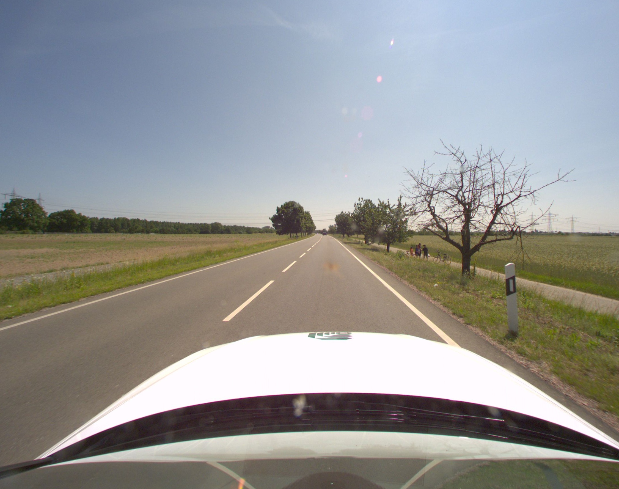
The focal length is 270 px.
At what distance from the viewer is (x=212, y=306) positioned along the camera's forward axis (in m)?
5.82

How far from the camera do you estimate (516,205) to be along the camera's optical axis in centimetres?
997

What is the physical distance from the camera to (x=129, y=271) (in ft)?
37.9

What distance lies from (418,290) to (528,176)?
22.6 ft

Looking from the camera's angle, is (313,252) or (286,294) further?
(313,252)

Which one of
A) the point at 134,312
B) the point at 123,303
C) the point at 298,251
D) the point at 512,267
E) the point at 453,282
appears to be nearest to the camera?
the point at 134,312

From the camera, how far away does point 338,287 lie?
7.42m

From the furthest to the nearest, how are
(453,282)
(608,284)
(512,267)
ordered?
(512,267), (608,284), (453,282)

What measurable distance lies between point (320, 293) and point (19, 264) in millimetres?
25302

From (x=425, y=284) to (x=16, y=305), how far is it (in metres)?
10.0

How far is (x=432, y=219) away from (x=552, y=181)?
13.5 feet

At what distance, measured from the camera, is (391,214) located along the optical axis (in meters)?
26.5

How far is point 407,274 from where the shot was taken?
963cm

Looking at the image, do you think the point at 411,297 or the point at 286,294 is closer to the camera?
the point at 411,297

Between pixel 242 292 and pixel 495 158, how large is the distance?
420 inches

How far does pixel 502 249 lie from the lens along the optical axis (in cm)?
2448

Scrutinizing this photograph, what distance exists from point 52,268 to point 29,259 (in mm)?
8157

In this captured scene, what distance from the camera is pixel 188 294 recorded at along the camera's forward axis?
22.9ft

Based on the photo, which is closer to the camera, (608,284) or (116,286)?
(116,286)

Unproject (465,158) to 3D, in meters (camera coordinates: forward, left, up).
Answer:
(10.40, -6.45, 3.51)

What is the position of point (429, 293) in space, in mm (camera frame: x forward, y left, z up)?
(6455, -2974, -1186)

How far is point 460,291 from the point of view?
6.69 metres

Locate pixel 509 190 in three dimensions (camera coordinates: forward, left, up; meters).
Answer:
(10.32, -8.21, 2.19)
